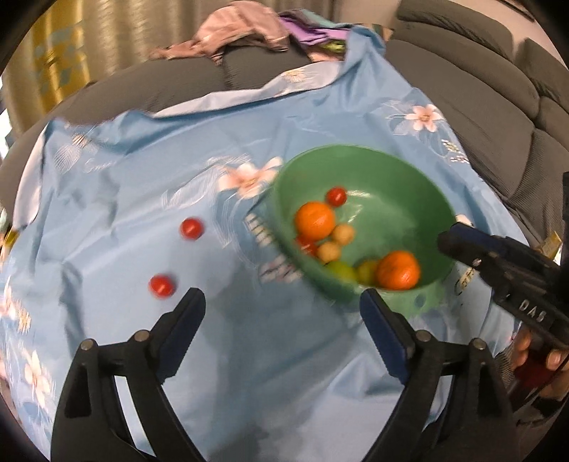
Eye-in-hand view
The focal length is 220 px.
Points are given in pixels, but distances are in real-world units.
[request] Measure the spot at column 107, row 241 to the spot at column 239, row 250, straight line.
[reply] around 18.7 centimetres
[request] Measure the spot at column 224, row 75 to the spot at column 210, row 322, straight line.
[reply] around 57.0 centimetres
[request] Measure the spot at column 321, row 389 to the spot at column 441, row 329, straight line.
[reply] around 15.1 centimetres
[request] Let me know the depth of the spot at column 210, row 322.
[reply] around 19.6 centimetres
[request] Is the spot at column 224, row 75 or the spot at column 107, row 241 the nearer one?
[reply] the spot at column 107, row 241
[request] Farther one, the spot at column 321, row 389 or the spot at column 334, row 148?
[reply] the spot at column 334, row 148
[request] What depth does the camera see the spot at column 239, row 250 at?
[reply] around 25.0 centimetres
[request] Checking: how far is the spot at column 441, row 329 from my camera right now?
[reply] around 18.2 centimetres
